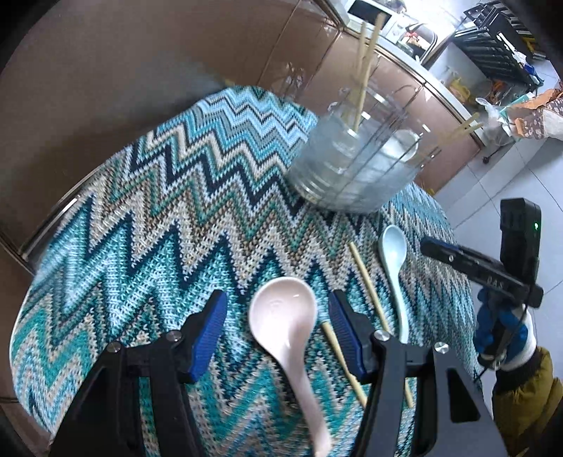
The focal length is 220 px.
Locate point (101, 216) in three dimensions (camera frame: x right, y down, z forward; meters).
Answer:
(-0.136, -0.016, 0.125)

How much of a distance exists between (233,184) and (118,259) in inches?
4.90

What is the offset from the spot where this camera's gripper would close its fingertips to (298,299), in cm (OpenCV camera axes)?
(1.4, 0.7, 1.1)

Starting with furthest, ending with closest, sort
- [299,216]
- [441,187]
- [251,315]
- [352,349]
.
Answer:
[441,187]
[299,216]
[251,315]
[352,349]

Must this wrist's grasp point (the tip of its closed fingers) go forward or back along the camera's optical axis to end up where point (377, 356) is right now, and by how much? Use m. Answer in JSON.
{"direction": "back", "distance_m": 0.064}

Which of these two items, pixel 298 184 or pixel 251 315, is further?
pixel 298 184

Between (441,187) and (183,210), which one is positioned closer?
(183,210)

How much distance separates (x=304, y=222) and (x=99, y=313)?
190 millimetres

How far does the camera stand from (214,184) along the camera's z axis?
7.46 inches

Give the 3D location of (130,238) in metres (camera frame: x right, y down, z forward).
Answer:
(-0.108, 0.001, 0.131)

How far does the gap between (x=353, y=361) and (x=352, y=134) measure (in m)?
0.160

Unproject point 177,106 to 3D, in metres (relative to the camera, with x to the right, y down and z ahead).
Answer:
(-0.148, -0.192, 0.252)

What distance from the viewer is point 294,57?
486 millimetres

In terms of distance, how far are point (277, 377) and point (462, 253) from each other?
0.680ft

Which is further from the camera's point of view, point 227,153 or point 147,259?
point 227,153

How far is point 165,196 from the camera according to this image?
0.162 metres

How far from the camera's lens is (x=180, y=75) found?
20.5 centimetres

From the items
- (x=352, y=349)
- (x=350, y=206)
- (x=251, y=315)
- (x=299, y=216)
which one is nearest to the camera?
(x=352, y=349)

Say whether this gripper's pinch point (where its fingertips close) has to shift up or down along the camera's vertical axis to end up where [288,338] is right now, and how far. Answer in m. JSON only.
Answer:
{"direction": "down", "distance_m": 0.033}

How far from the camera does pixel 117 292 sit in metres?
0.109

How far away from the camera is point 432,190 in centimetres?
93.0

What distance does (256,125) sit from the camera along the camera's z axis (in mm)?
279

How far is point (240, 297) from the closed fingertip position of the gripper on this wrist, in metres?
0.031

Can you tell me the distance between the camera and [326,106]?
91.5cm

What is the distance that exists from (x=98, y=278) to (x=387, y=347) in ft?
0.548

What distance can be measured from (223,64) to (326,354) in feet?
1.355

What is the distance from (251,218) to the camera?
0.187 m
